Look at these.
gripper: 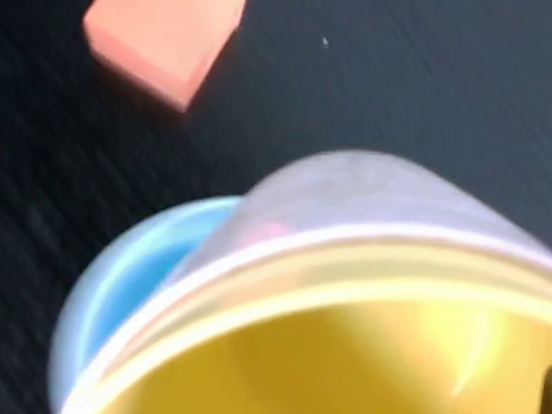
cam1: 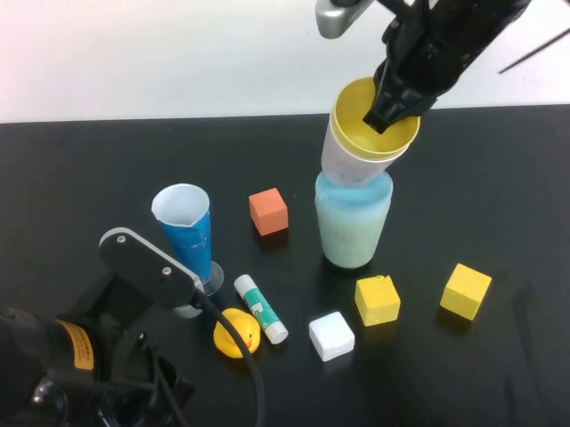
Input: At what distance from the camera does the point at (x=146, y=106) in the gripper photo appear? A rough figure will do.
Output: 0.27 m
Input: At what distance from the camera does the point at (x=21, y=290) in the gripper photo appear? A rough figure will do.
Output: 0.26 m
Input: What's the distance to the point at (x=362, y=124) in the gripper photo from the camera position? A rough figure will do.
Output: 0.28 m
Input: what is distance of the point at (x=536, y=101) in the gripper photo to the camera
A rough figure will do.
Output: 0.29 m
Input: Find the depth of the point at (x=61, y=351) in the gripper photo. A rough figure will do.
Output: 0.26 m
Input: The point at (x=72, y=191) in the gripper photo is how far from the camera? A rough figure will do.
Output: 0.26 m
